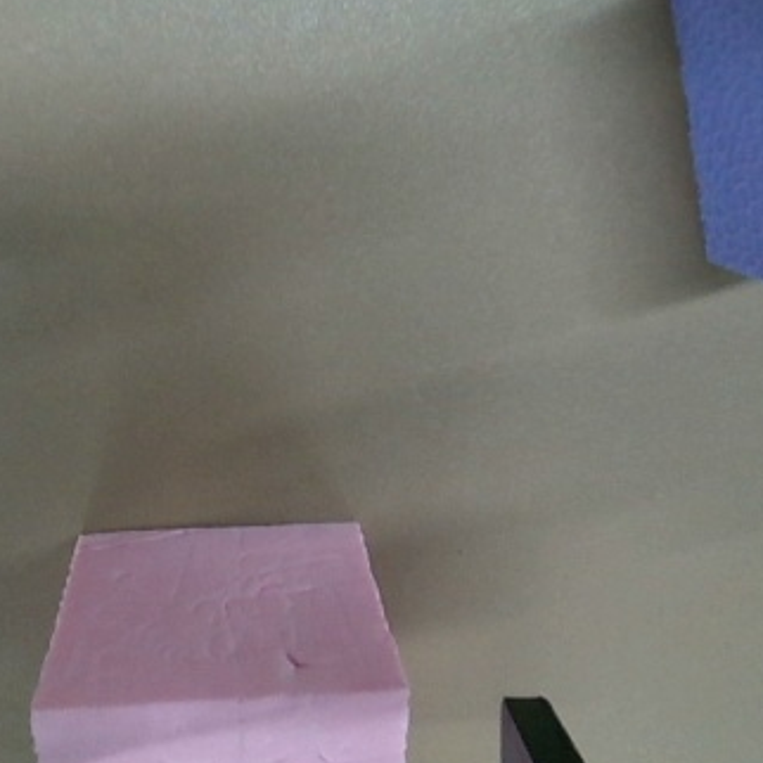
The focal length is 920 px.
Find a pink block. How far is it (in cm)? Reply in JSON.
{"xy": [221, 700], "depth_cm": 14.4}
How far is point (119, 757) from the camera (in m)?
0.146
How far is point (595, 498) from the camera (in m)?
0.207
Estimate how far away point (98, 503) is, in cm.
19.7
